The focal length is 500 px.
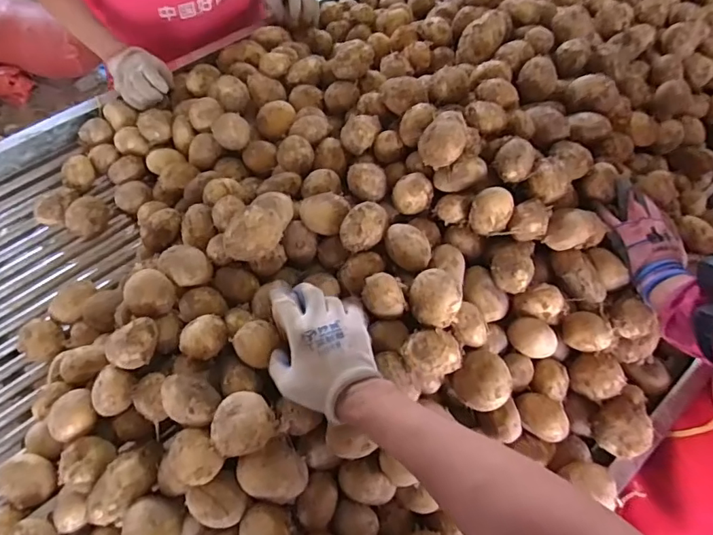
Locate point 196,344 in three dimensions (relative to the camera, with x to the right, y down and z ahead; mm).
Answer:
(-189, 90, 577)

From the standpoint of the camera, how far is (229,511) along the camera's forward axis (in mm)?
534

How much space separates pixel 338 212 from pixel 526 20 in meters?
0.540

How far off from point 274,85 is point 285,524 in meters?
0.647

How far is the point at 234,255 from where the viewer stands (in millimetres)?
629

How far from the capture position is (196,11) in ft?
3.021

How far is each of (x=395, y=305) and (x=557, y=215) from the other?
0.258m

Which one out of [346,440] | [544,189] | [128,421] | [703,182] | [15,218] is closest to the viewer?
[346,440]

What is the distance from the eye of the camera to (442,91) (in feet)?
2.438

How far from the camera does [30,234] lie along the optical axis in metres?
0.780

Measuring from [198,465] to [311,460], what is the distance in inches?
5.02

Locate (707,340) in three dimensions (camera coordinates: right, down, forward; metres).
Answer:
(0.361, 0.074, 0.544)

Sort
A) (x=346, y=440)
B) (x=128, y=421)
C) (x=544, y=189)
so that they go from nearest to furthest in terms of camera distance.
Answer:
(x=346, y=440) < (x=128, y=421) < (x=544, y=189)

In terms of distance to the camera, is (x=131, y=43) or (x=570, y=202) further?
(x=131, y=43)

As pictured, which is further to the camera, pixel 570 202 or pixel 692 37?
pixel 692 37

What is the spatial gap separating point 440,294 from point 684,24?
2.484 ft

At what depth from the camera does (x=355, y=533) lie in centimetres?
56.1

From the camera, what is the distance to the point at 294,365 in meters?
0.520

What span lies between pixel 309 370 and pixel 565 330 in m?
0.352

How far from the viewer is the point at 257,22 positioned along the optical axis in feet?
3.416

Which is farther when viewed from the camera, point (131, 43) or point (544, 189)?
point (131, 43)

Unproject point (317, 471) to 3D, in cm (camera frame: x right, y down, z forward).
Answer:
(-4.7, 23.4, 58.3)

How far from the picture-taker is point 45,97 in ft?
6.222
